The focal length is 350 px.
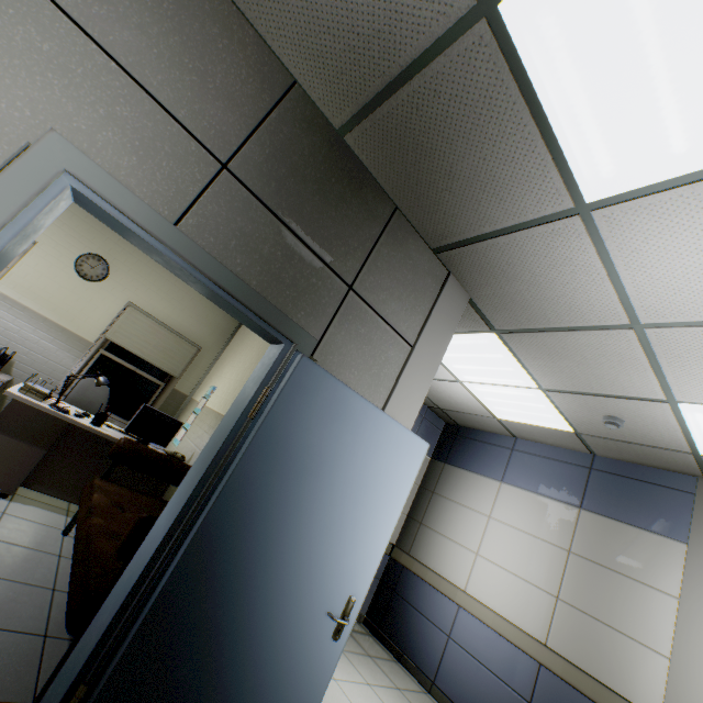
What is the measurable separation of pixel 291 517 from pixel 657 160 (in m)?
2.30

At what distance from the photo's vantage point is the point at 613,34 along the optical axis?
1210mm

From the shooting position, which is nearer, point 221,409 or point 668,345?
point 668,345

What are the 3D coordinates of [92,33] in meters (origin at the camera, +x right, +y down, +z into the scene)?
(-1.04, -1.28, 1.42)

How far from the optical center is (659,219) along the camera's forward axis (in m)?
1.65

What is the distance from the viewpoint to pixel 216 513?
1613 mm

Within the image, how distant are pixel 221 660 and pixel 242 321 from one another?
63.2 inches

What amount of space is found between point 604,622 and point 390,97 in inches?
192

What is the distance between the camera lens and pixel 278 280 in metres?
1.90

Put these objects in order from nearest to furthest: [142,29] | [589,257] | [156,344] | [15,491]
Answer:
[142,29] < [589,257] < [15,491] < [156,344]

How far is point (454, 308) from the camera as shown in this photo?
2.71 m

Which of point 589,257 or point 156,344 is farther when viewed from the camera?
point 156,344

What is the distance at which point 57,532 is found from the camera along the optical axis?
128 inches

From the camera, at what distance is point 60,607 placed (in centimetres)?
239

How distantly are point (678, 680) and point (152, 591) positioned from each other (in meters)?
4.26

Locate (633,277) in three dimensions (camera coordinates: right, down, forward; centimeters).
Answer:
(159, -42, 198)

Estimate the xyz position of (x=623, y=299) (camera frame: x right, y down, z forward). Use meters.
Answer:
(1.67, -0.32, 2.16)

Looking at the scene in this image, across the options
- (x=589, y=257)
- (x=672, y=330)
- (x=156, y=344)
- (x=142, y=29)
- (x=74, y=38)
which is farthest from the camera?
(x=156, y=344)

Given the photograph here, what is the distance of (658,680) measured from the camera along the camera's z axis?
304 centimetres

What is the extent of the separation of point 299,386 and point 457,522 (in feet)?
14.2

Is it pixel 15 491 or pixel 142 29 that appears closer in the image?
pixel 142 29

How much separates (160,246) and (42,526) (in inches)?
129

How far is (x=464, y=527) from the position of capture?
4.94m
